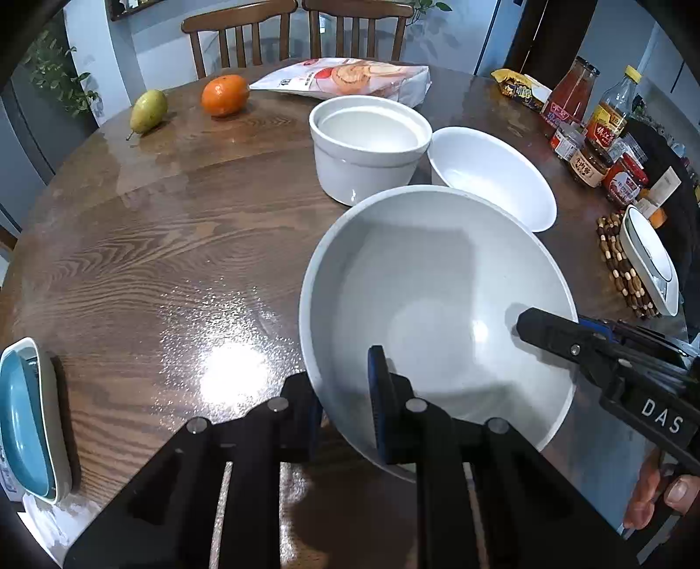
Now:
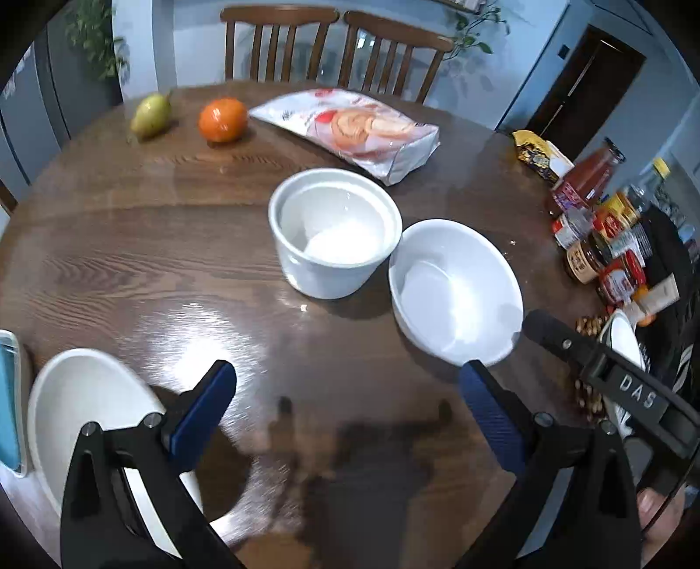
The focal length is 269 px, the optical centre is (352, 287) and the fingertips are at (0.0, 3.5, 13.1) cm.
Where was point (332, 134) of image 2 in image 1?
[334, 84]
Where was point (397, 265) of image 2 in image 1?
[434, 160]
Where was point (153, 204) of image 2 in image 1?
[171, 176]
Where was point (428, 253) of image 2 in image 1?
[454, 160]
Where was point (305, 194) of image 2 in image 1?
[335, 117]
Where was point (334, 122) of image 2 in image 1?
[334, 75]
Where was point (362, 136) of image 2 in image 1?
[364, 80]
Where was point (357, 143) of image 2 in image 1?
[361, 87]
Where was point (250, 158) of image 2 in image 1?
[259, 121]
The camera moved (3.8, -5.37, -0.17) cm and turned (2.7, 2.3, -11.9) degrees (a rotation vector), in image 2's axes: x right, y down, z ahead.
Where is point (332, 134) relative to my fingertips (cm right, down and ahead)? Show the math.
In image 1: (334, 84)
Lens distortion: too large to triangulate
Depth by eye ≈ 25.0 cm
Right of the camera ≈ -2.1 cm
Down from the camera ≈ -16.1 cm
From the fingertips = (right, down, depth) - fingertips = (-2.1, -16.1, 25.0) - (0.0, 3.5, 13.1) = (-2.1, -19.6, 11.9) cm
Is that point where the fingertips would close? no
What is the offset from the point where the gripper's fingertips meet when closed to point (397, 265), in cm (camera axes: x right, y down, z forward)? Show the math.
In image 1: (434, 160)
Lens distortion: too large to triangulate
Depth by eye ≈ 17.8 cm
Right of the camera = (x - centre x) · depth / focal length = (397 - 352) · 17.8 / 269 = 3.0 cm
Down from the camera = (y - centre y) · depth / focal length = (265 - 287) · 17.8 / 269 = -1.5 cm
From the fingertips = (right, down, depth) - fingertips = (3.0, -1.5, 17.8) - (0.0, 3.5, 13.1) = (3.0, -5.0, 4.7) cm
Is that point where the fingertips would close? no
